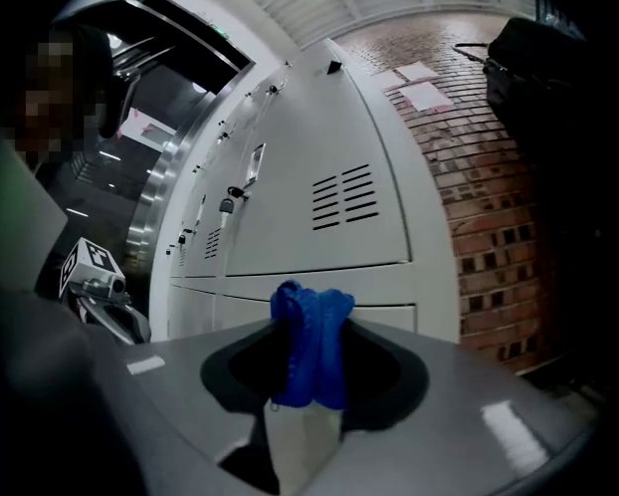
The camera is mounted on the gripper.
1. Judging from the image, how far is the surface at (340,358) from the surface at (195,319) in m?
Estimated: 0.362m.
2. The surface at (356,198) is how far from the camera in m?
Approximately 0.133m.
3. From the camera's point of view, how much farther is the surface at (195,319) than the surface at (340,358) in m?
My estimate is 0.202m.
